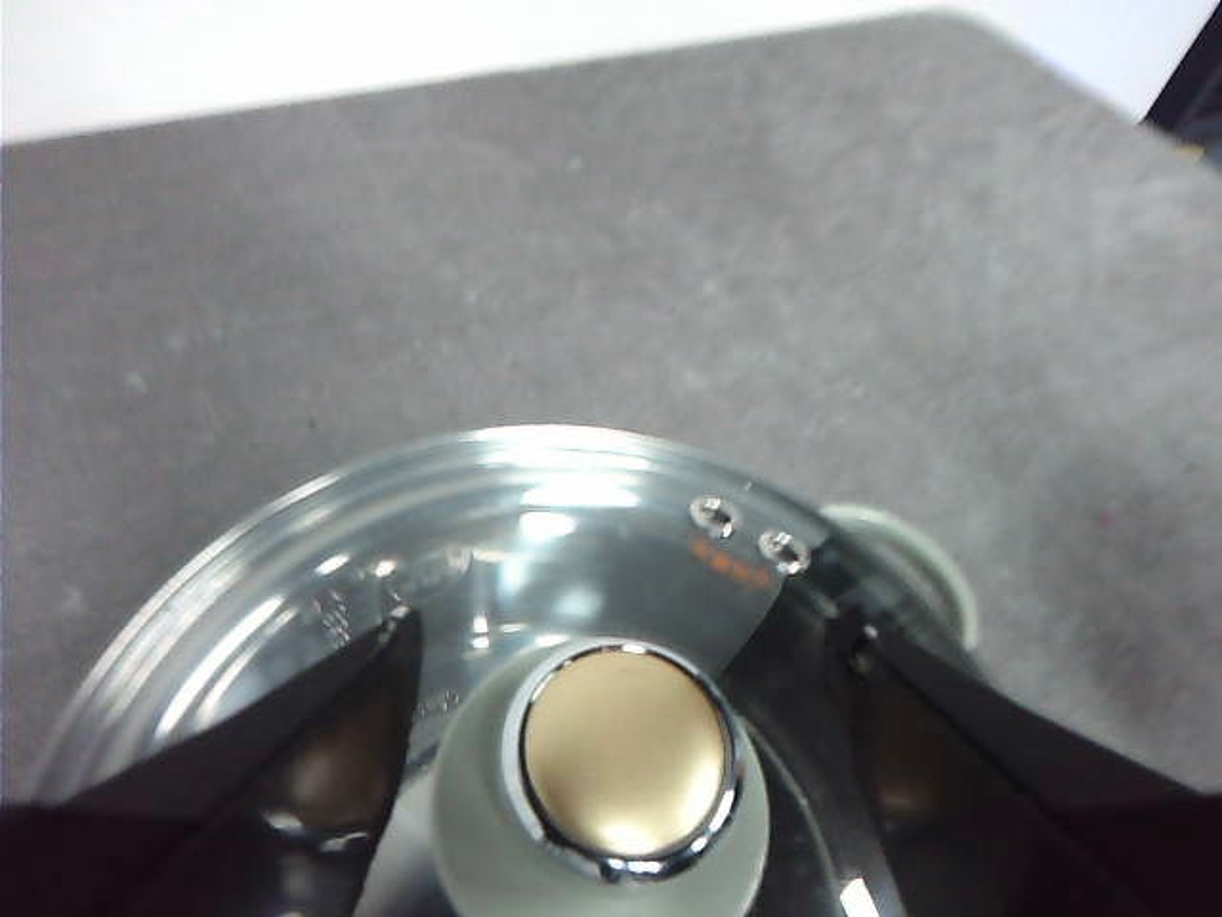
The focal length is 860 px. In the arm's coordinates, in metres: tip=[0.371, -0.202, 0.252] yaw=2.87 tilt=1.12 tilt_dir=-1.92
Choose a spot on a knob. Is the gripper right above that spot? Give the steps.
Knob: pixel (623, 753)
Going straight down, the gripper lands at: (592, 748)
Error right in the image: about 0.005 m
Error up in the image: about -0.001 m
Image right, in the arm's axes = (cos(yaw), sin(yaw)) = (cos(2.87), sin(2.87)) = (-0.963, 0.268)
Image up, in the arm's axes = (-sin(yaw), cos(yaw)) = (-0.268, -0.963)
Move = error right * image right + error up * image up = 0.005 * (-0.963, 0.268) + (-0.001) * (-0.268, -0.963) = (-0.005, 0.002) m
New position = tip + move = (0.371, -0.202) + (-0.005, 0.002) = (0.366, -0.200) m
Distance to move = sqrt((-0.005)^2 + 0.002^2) = 0.005 m
Lined up (within 0.02 m)? 0.005 < 0.02, so yes
